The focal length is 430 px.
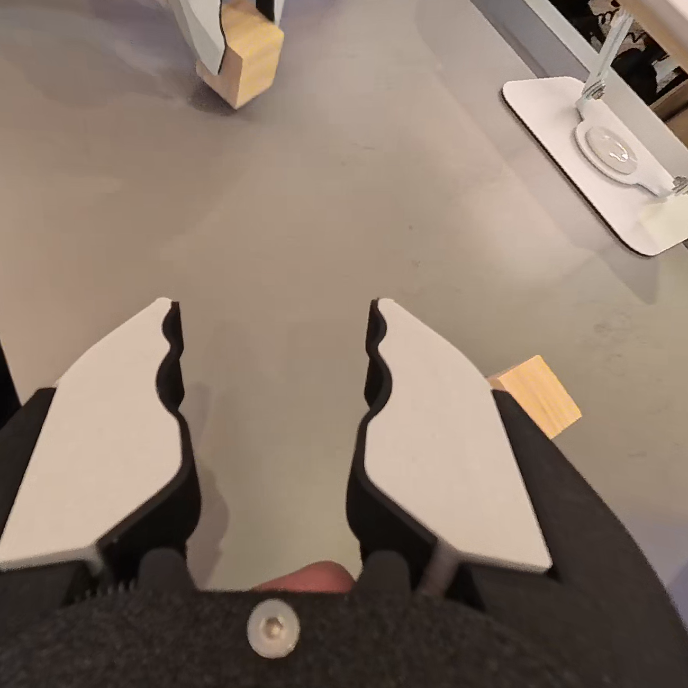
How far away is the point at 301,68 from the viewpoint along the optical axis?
1.133 ft

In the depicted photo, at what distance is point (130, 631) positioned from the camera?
0.151 feet

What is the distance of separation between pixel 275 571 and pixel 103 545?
0.147 m

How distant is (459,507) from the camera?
0.235ft

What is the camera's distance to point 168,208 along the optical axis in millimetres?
235

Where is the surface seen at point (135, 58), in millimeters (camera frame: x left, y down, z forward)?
(147, -199, 271)

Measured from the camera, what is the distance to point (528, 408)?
0.239 metres

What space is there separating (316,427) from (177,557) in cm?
16.7

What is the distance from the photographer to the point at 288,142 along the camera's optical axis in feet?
0.992

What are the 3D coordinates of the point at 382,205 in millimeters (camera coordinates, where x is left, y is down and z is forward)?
(-24, -103, 318)

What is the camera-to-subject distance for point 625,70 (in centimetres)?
186.2

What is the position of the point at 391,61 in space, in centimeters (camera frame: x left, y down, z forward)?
(-4.0, -26.8, 40.8)

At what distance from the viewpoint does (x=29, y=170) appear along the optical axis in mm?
206

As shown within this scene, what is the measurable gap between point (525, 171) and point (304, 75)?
219 mm

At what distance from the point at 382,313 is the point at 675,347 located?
37.3 cm

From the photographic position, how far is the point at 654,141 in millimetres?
568

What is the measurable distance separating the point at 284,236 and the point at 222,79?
0.115 metres
